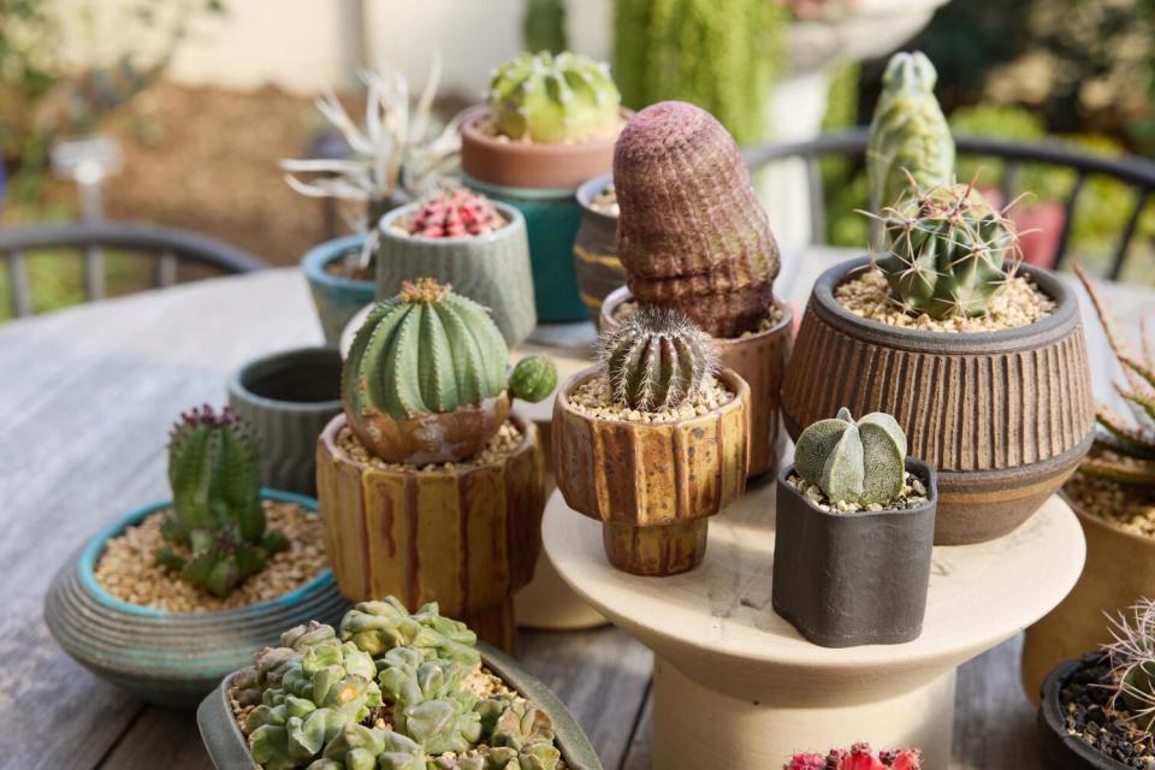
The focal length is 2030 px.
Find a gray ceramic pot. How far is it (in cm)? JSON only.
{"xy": [853, 568], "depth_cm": 90.5}
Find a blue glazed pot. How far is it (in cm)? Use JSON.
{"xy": [165, 634], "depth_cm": 107.3}
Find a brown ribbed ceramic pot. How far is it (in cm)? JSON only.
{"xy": [955, 400], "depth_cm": 94.9}
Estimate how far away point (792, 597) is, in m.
0.931
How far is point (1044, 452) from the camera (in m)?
0.965
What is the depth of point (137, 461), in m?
1.369
